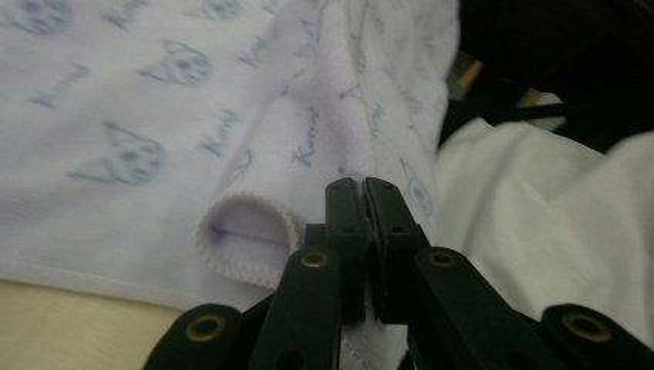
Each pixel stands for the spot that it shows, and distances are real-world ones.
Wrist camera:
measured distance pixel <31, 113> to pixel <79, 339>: 3 in
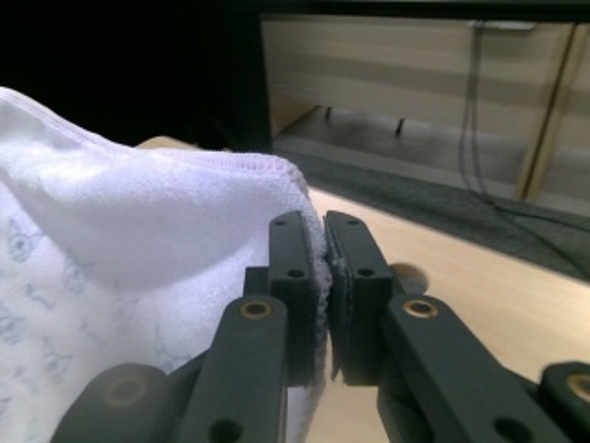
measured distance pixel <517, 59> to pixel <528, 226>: 21 in
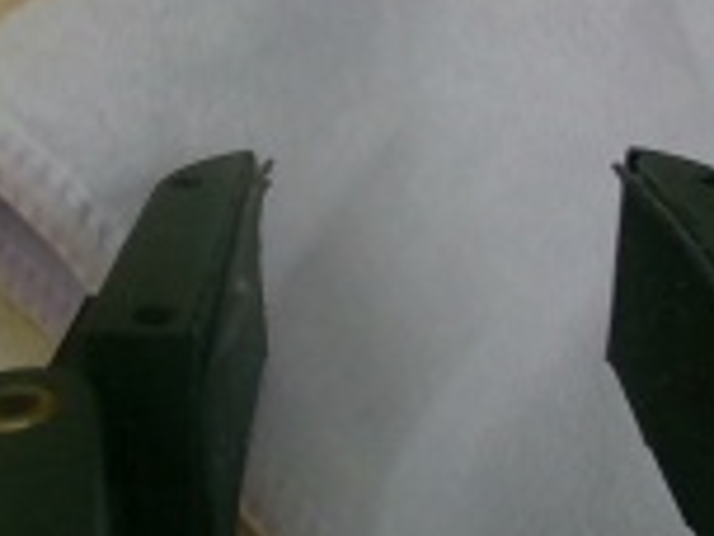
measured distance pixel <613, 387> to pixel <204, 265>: 2 in
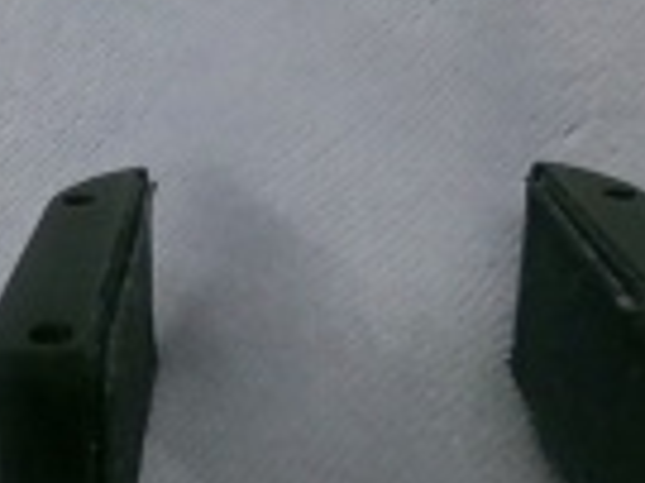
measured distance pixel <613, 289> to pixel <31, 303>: 2 in
